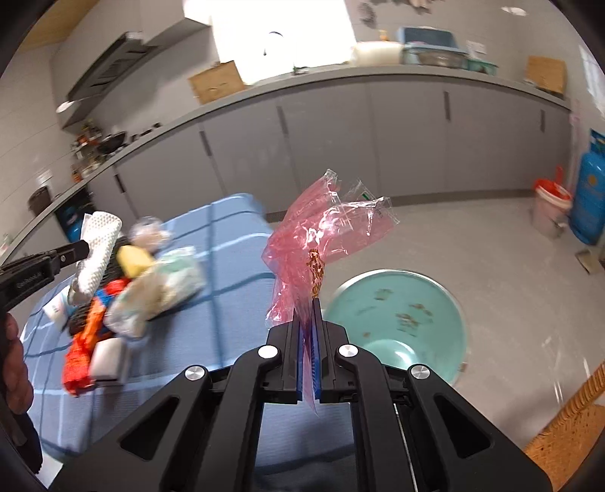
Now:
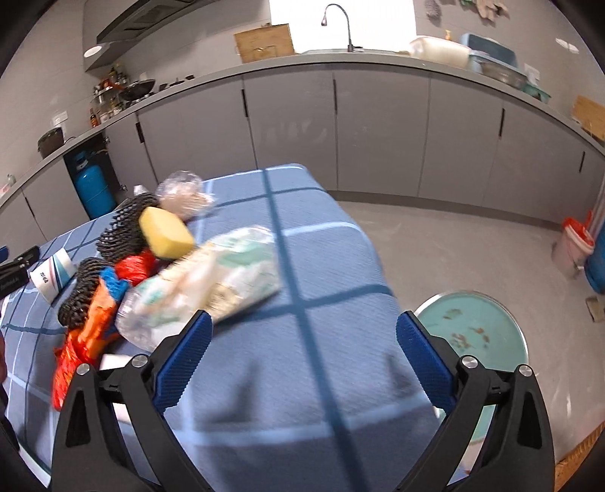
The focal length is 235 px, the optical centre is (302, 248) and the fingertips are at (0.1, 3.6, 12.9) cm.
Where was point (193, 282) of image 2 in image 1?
[146, 286]
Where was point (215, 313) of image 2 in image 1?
[161, 304]
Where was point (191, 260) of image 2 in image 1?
[145, 274]
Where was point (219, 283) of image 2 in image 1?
[162, 285]
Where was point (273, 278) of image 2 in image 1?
[197, 279]
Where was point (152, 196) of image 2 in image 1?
[124, 239]
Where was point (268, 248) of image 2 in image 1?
[190, 259]
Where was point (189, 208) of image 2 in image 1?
[153, 243]
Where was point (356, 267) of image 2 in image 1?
[255, 263]
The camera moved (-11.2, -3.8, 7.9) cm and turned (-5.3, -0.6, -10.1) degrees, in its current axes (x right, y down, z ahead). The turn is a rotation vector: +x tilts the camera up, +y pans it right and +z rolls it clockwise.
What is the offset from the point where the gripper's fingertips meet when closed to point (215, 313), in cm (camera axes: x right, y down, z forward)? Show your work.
Same point in image 1: (161, 304)
Lens distortion: large, but it has little effect on this depth
With the camera's turn undone = (161, 304) rotated by (5.3, 0.6, 10.1) degrees = (160, 257)
Shift in y = 257 - 313 = -56 px
Pixels from centre = 257 - 248 = 9 px
Depth = (focal length × move down - pixels from centre × move ahead) / shift = (235 × (-3.8) - 9 × 7.9) / (-56) = (-893 - 71.1) / (-56) = -964.1 / (-56) = 17.2 cm
Right of the camera ≈ -6.9 cm
Down from the camera ≈ 5.1 cm
From the fingertips = (right, down, depth) - fingertips = (-6.9, 5.1, 17.2) - (0.1, 3.6, 12.9) = (-7.0, 1.5, 4.3) cm
Is that point where the fingertips would close? no
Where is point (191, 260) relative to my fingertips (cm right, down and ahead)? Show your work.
Same point in image 1: (145, 274)
Lens distortion: too large to triangulate
Depth by eye ≈ 18.1 cm
Right of the camera ≈ -9.4 cm
Down from the camera ≈ 1.0 cm
From the fingertips = (right, down, depth) - fingertips = (-9.4, 1.0, 18.1) - (0.1, 3.6, 12.9) = (-9.5, -2.6, 5.2) cm
Is that point where the fingertips would close? no
